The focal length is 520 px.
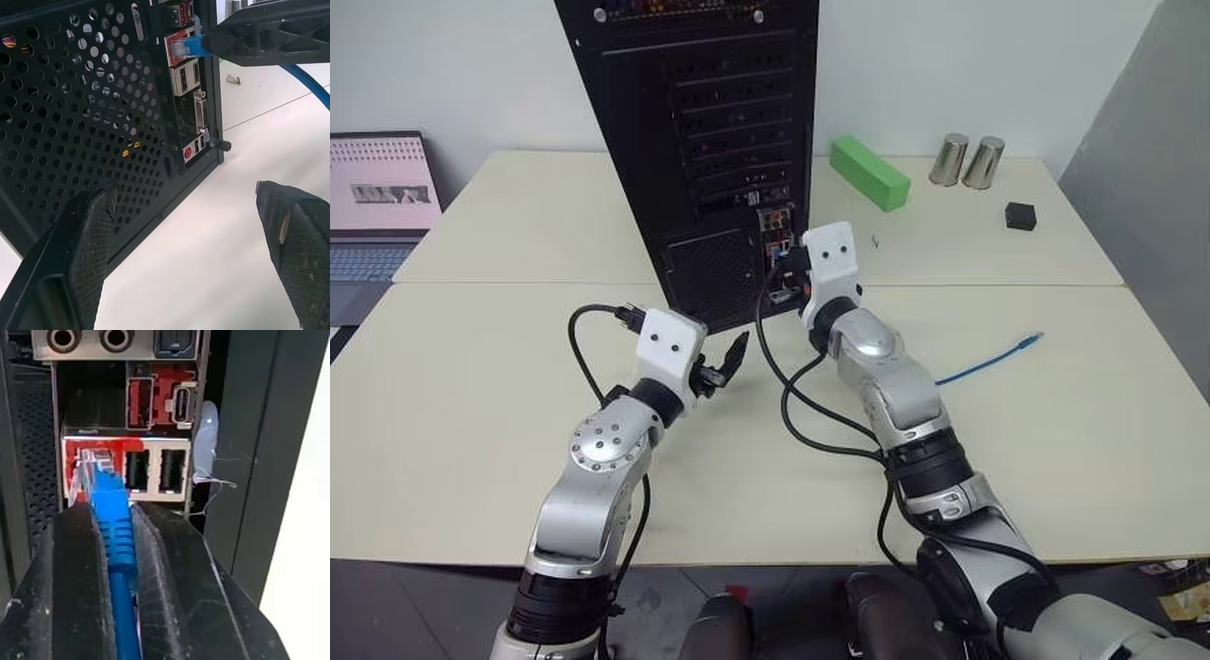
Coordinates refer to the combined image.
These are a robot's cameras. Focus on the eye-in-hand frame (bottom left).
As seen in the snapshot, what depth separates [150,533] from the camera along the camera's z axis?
82mm

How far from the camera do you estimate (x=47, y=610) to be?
0.06m

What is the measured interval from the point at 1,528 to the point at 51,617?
3.25 inches

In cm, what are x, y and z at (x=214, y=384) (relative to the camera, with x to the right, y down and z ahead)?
(1.1, -2.6, 12.5)

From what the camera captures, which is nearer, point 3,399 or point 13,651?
point 13,651

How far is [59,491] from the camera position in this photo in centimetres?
14.0

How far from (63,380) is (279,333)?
0.05m

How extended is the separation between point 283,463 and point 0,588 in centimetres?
8.8

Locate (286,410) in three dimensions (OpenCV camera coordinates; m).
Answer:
(0.027, -0.020, 0.126)

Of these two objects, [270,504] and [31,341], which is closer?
[31,341]

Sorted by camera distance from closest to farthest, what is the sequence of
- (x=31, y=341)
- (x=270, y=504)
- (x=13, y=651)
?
(x=13, y=651) < (x=31, y=341) < (x=270, y=504)

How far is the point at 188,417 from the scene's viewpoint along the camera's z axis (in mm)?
127

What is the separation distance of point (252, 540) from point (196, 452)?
3.2 cm

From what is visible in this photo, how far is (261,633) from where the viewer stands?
2.73 inches

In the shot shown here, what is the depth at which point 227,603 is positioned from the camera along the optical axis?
71 mm

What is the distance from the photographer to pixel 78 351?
0.11m

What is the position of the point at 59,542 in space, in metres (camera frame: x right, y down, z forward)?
(-0.016, 0.007, 0.076)

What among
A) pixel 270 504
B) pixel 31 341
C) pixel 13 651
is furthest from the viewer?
pixel 270 504

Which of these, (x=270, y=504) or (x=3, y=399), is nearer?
(x=3, y=399)

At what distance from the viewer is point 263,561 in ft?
0.51

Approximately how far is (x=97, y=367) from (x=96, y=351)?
16mm

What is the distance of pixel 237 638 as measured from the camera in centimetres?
6.7

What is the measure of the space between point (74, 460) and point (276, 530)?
58 millimetres
